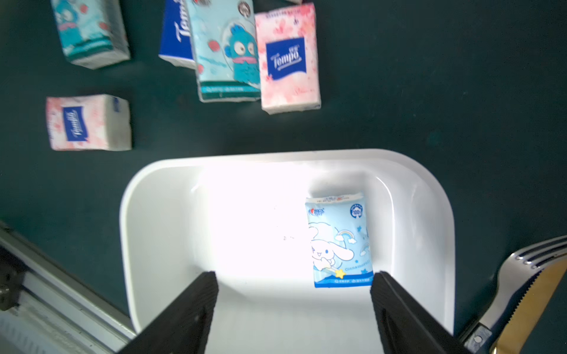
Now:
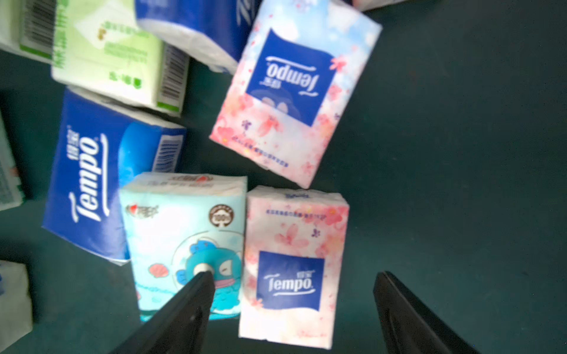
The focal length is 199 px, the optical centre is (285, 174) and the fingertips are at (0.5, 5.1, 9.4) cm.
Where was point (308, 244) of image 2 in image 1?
[292, 29]
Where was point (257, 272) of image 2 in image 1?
[266, 57]
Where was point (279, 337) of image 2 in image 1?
[285, 98]
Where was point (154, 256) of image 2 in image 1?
[211, 34]
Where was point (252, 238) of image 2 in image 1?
[260, 35]
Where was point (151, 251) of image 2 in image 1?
[209, 30]
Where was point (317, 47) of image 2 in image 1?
out of view
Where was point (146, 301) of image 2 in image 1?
[207, 72]
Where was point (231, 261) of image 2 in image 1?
[253, 44]
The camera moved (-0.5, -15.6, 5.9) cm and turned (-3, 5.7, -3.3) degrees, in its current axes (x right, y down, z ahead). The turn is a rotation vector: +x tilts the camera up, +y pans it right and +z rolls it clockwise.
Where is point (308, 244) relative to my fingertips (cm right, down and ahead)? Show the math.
In image 1: (292, 29)
Lens distortion: small, but non-square pixels can throw off triangulation
Depth ≈ 10.0 cm
Right of the camera ≈ 1.1 cm
Down from the camera ≈ 3.3 cm
From the fingertips = (right, down, depth) − fingertips = (1.1, 3.3, 10.0) − (0.5, 5.1, 9.4) = (0.6, -1.8, 0.6) cm
Between the fingers? maybe
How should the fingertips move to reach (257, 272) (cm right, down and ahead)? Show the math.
In image 1: (266, 57)
Lens distortion: small, but non-square pixels can throw off triangulation
Depth ≈ 10.2 cm
Right of the camera ≈ -1.4 cm
Down from the camera ≈ 4.7 cm
From the fingertips = (right, down, depth) − fingertips = (-1.4, 4.7, 10.2) − (0.5, 5.1, 9.4) = (-1.9, -0.4, 0.8) cm
Between the fingers? maybe
